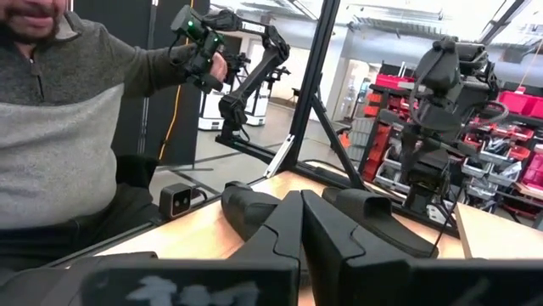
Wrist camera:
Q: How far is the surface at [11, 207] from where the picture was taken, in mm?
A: I'd say 474 millimeters.
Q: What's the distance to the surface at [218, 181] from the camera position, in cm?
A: 253.3 centimeters.
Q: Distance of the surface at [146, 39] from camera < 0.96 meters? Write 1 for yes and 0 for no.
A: 0
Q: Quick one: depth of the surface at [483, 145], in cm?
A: Close to 189.5 centimeters.
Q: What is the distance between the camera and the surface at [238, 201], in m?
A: Roughly 0.476 meters from the viewpoint.
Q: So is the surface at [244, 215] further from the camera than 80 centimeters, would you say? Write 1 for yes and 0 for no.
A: 0
